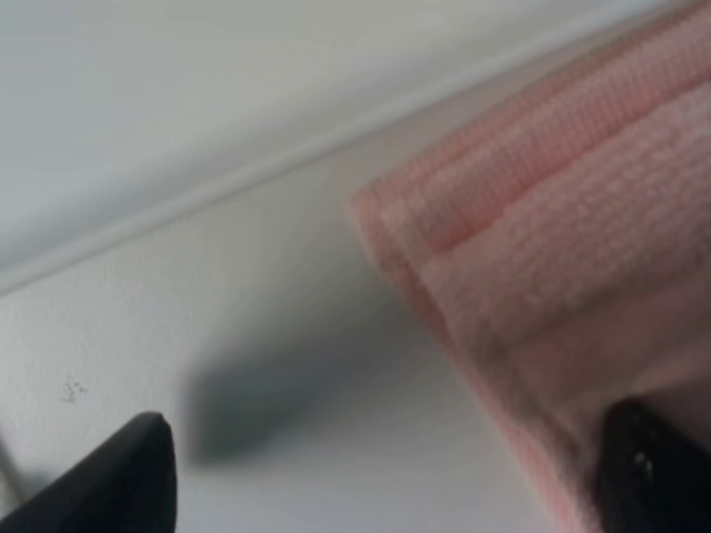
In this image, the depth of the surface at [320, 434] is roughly 128 millimetres.
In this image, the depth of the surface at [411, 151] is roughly 111 millimetres.
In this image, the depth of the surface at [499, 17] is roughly 106 millimetres.
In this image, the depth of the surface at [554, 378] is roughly 112 millimetres.
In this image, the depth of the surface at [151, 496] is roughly 97 millimetres.
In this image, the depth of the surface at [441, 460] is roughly 128 millimetres.
